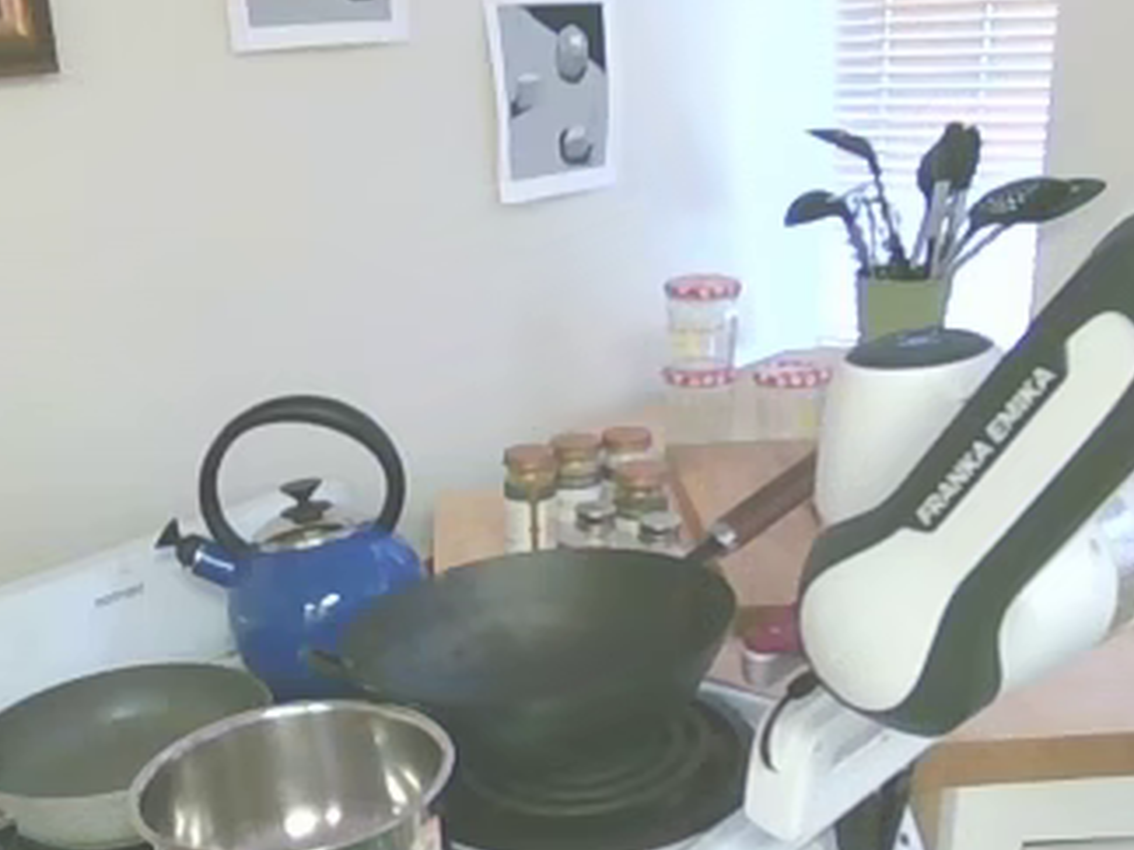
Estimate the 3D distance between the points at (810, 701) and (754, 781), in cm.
5.3
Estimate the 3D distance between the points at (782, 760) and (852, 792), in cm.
6.4
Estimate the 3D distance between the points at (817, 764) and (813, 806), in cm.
2.8
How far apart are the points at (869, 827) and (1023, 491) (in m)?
0.338
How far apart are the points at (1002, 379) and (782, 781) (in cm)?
27.6
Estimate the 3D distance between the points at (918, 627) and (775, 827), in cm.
20.7
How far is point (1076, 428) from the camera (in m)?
0.481
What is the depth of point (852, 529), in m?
0.579
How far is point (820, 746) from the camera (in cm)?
70.5
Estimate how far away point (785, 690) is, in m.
0.698
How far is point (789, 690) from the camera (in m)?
0.698
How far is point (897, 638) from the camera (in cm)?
56.0
